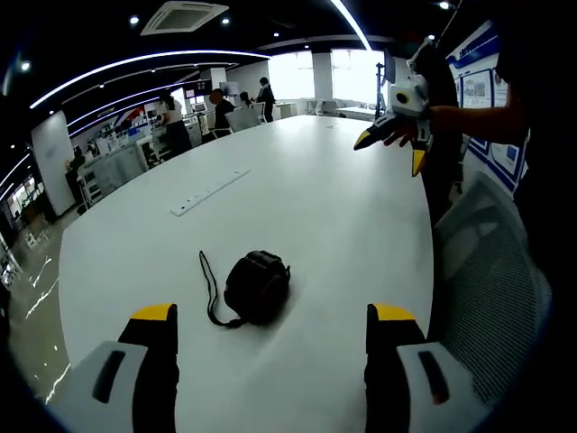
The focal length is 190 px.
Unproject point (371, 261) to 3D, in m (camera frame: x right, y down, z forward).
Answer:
(0.159, 0.072, 0.295)

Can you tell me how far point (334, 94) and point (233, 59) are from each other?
3640 millimetres

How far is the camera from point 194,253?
0.337m

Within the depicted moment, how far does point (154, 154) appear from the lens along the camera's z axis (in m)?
2.648

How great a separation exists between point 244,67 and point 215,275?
745.3cm

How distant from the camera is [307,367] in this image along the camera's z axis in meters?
0.174

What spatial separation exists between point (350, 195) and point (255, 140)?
72.0cm

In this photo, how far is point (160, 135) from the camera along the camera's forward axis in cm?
244.4

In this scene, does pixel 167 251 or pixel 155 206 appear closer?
pixel 167 251

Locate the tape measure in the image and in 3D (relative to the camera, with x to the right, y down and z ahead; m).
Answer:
(257,285), at (-0.023, 0.070, 0.194)

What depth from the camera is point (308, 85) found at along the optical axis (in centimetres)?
460.5

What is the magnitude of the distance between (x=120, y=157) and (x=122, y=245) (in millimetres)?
3046

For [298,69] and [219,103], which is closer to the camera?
[219,103]

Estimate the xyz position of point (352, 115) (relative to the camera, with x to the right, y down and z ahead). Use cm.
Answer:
(147.5, -206.9, 321.0)

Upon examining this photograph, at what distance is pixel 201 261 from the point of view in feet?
1.038

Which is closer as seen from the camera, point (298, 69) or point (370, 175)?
point (370, 175)

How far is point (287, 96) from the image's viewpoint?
16.879 ft

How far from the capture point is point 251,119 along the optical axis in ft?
5.304
